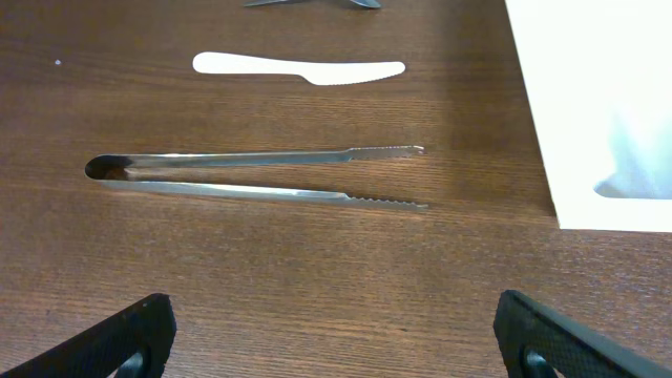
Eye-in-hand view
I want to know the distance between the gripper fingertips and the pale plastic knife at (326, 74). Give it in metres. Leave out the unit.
0.215

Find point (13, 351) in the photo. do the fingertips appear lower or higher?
higher

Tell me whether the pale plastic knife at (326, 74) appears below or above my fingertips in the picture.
above

